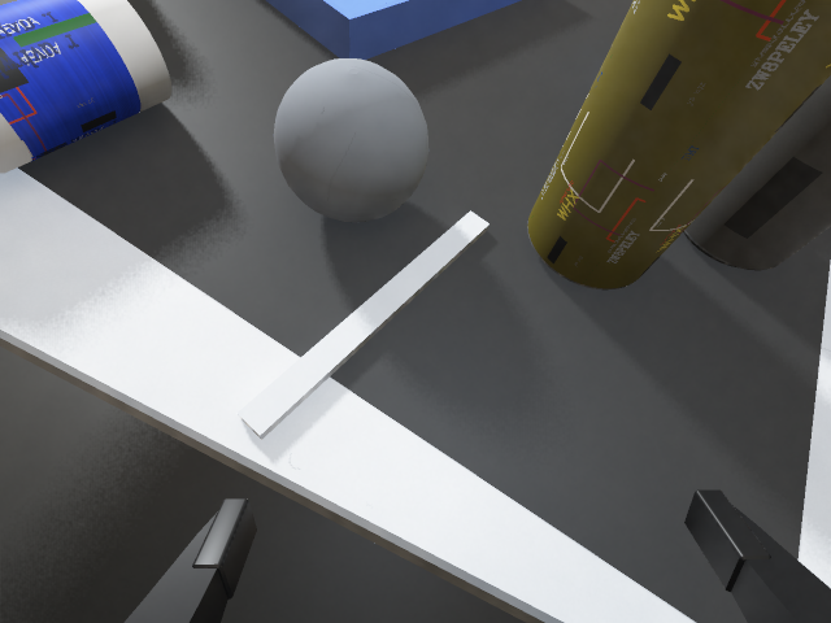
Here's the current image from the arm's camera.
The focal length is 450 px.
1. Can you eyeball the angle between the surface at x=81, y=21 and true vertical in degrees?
59
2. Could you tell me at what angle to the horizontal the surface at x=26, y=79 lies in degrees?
58
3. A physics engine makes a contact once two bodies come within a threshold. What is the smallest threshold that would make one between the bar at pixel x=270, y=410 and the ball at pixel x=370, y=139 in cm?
1.9
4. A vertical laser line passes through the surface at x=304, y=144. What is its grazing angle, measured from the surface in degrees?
28
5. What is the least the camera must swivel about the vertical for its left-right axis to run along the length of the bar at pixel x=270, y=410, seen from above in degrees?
50
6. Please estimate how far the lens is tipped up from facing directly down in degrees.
32
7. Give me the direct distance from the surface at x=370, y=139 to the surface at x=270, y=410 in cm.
9.0
